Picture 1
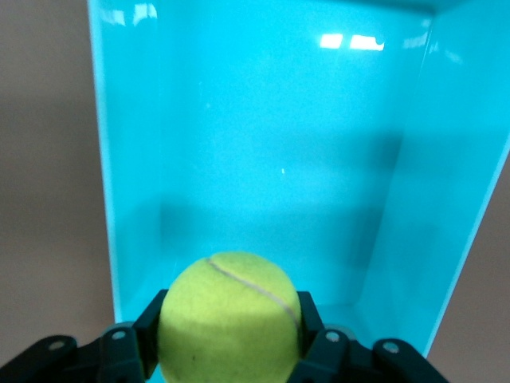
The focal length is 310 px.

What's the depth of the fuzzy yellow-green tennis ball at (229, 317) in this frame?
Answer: approximately 4.7 in
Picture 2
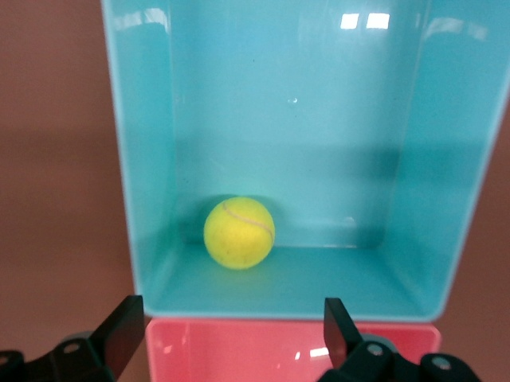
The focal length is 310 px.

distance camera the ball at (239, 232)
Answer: approximately 10.5 in
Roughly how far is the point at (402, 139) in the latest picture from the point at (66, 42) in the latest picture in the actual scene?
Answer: approximately 12.0 in
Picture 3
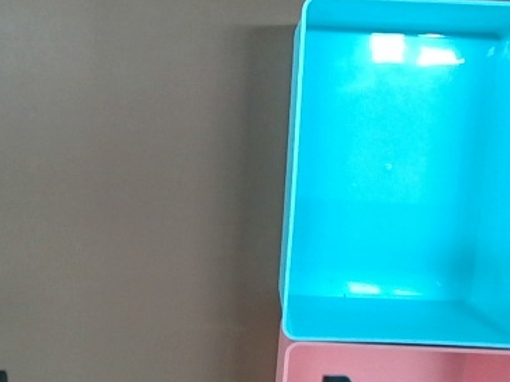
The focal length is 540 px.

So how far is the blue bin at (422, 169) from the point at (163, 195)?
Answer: approximately 11.3 in
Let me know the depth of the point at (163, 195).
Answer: approximately 23.0 in
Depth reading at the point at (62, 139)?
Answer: approximately 22.3 in
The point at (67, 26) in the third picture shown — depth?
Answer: approximately 21.7 in
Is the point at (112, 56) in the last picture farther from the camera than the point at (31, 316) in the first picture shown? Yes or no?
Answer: yes
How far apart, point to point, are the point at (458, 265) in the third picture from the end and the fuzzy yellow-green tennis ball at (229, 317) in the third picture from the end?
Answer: approximately 7.3 in
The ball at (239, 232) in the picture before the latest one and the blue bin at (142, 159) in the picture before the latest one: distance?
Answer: approximately 3.9 in
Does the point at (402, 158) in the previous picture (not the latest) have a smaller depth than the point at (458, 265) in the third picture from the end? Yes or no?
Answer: no
